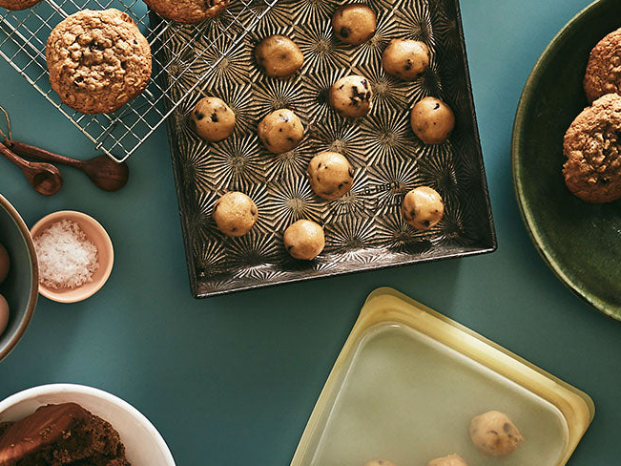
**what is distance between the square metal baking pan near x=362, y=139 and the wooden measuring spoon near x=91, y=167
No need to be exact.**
0.22 m.

